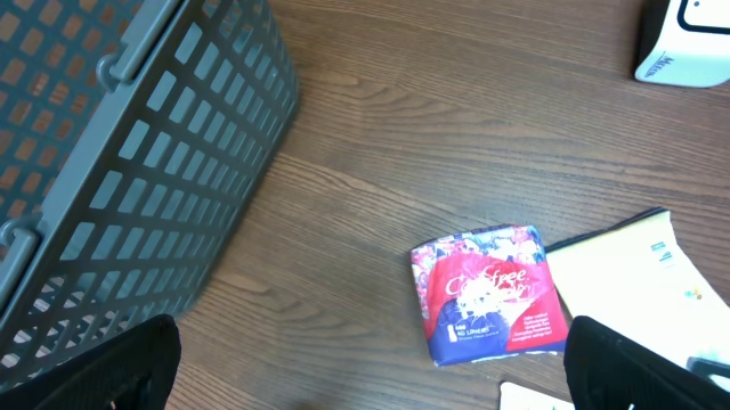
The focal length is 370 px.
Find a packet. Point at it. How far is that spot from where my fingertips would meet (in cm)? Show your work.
Where the fingertips would meet: at (362, 336), depth ~ 9.5 cm
Packet: at (485, 288), depth ~ 35.3 cm
Ahead = object depth - fingertip depth = 35.3 - 9.5 = 25.8 cm
Right of the fingertips ~ 11.5 cm
Down from the fingertips ~ 4.5 cm
Total distance = sqrt(ahead**2 + right**2 + down**2) = sqrt(25.8**2 + 11.5**2 + 4.5**2) = 28.6 cm
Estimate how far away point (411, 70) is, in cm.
46.5
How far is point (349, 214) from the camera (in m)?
0.447
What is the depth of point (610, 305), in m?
0.388
